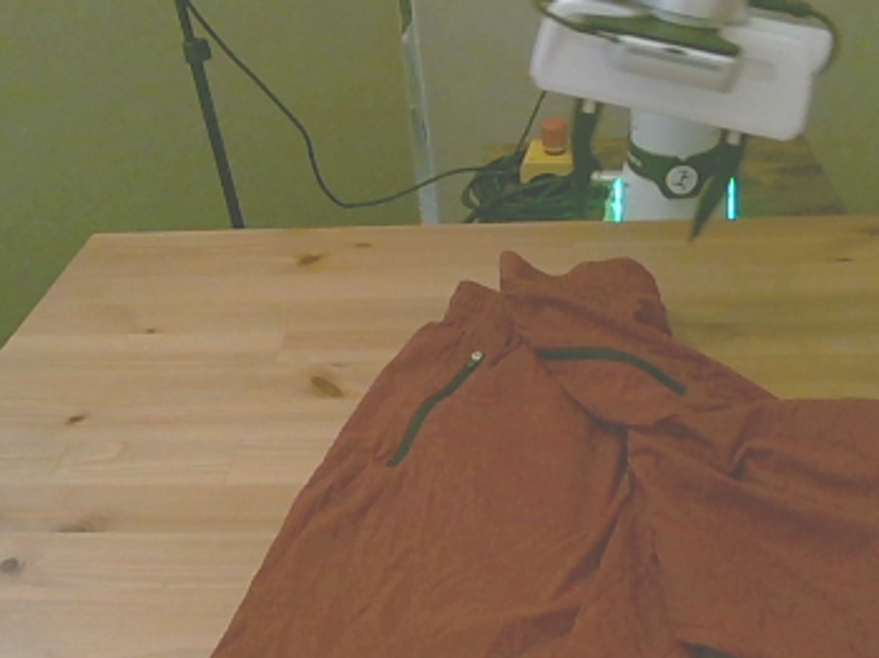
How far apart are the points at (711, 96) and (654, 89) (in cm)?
4.1
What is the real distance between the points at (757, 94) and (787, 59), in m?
0.031
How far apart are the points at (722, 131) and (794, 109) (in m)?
0.054
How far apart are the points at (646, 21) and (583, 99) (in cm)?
7.6
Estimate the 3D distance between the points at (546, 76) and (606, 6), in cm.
7.0
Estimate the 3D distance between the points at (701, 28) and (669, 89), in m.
0.050
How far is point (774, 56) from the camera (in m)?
0.669
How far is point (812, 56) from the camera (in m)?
0.668
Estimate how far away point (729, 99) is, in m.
0.689
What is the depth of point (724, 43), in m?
0.671
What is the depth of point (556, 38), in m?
0.691
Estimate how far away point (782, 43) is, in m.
0.664
